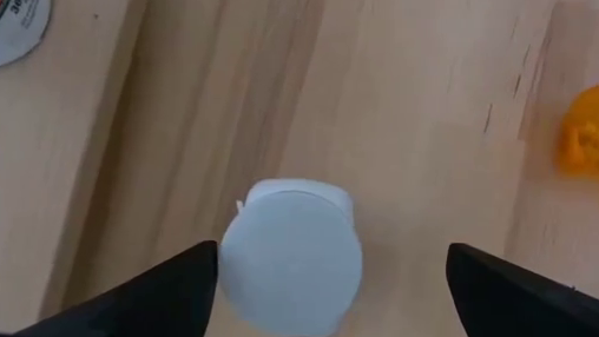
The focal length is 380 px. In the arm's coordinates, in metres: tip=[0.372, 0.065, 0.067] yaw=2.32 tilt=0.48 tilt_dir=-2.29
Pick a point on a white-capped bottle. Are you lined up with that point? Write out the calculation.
White-capped bottle: at (293, 273)
Going straight down, the gripper lands at: (341, 263)
Error right in the picture ≈ -0.013 m
Error up in the picture ≈ -0.002 m
Picture right, in the arm's axes = (cos(yaw), sin(yaw)) = (cos(2.32), sin(2.32)) = (-0.681, 0.732)
Picture up, in the arm's axes = (-sin(yaw), cos(yaw)) = (-0.732, -0.681)
Move = error right × picture right + error up × picture up = -0.013 × (-0.681, 0.732) + (-0.002) × (-0.732, -0.681) = (0.010, -0.008) m
Goal = tip + move = (0.372, 0.065) + (0.010, -0.008) = (0.382, 0.057) m
Distance to move = √(0.010² + (-0.008)²) = 0.013 m
Lined up (within 0.02 m)? 0.013 < 0.02, so yes
